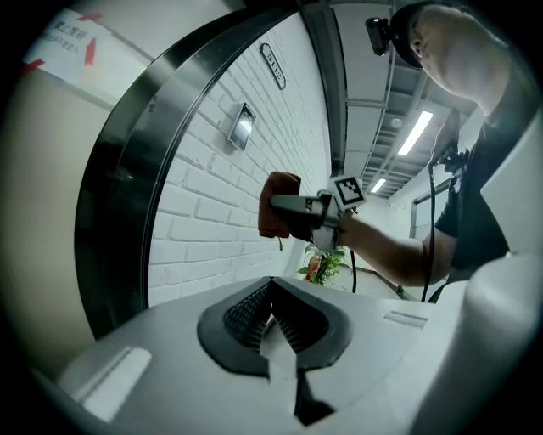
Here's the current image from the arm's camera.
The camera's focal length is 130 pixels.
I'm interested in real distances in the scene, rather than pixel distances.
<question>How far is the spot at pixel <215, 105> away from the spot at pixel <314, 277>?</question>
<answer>About 67.9 inches.</answer>
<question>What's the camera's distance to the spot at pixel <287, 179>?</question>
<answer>About 10.2 inches.</answer>
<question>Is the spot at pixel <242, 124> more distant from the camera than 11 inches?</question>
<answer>Yep.</answer>
